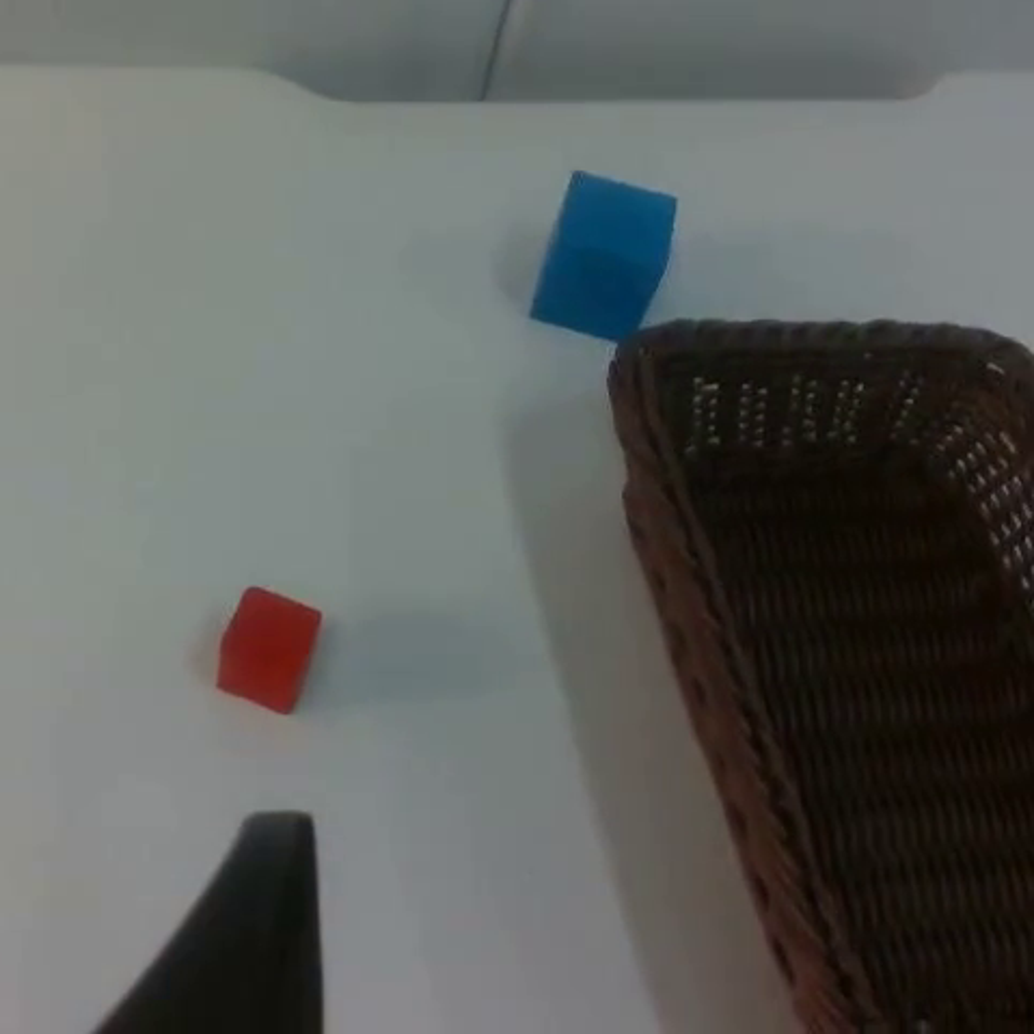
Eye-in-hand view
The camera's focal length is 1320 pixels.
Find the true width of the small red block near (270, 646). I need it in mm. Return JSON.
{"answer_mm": 32}
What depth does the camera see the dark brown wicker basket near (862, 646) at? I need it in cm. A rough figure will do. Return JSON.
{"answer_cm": 51}
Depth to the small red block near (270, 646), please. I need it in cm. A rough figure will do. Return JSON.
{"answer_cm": 45}
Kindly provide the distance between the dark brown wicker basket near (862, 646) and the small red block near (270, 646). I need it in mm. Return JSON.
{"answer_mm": 231}
